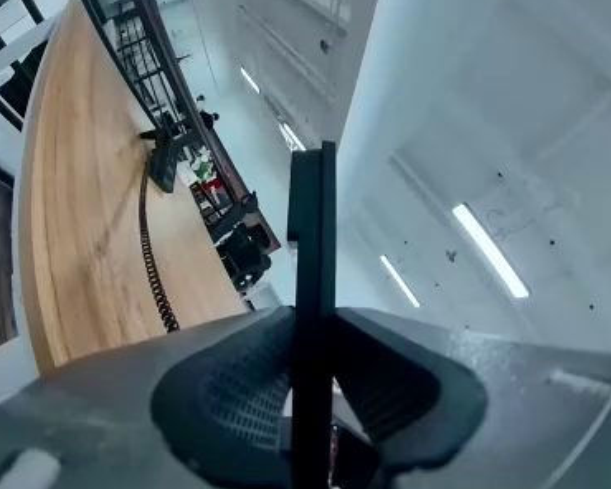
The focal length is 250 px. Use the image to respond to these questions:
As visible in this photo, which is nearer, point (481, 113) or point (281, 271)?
point (481, 113)

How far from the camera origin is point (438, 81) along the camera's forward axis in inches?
87.68

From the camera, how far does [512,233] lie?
2729 mm

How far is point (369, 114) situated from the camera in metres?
2.154

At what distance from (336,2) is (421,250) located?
4536 millimetres

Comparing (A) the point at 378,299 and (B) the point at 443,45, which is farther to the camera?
(A) the point at 378,299

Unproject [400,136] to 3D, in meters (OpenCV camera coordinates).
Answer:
(1.342, -1.457, 3.108)

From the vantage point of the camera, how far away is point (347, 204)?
474.0 centimetres

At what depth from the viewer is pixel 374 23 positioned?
3.647 feet

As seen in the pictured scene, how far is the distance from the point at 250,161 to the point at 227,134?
2.982 ft

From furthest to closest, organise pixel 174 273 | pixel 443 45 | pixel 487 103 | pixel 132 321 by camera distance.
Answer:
pixel 487 103
pixel 443 45
pixel 174 273
pixel 132 321

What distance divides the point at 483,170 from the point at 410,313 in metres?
3.847

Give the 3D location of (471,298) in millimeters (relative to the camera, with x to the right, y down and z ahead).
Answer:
(2923, 1076, 4098)

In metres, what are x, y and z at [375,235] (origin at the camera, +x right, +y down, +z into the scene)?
(1.599, -0.176, 5.644)

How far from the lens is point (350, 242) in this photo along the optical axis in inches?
226.58

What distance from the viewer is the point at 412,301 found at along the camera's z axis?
216.77 inches

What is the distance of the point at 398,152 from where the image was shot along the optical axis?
3.628 meters

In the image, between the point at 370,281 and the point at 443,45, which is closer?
the point at 443,45

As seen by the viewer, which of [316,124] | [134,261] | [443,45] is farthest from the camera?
[316,124]

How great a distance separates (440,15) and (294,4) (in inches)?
130.43

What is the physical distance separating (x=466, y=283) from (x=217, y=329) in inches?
191.87

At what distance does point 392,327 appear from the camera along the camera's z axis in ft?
0.270

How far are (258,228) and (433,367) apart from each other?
2682 millimetres
